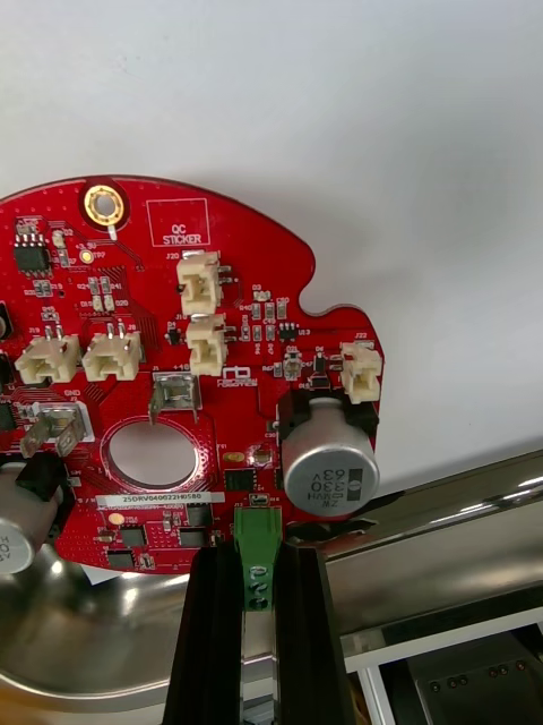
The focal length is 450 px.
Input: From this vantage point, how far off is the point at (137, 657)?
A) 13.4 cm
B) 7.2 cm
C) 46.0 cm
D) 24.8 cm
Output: A
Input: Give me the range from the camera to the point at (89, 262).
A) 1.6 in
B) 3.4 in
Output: B
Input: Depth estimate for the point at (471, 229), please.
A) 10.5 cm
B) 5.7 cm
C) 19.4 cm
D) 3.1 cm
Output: A
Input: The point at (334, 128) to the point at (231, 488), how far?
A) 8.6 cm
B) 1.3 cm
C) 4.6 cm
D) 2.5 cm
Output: A
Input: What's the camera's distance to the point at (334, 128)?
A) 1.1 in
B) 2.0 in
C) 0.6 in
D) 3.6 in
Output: D
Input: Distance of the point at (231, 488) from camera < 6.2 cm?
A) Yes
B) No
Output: B
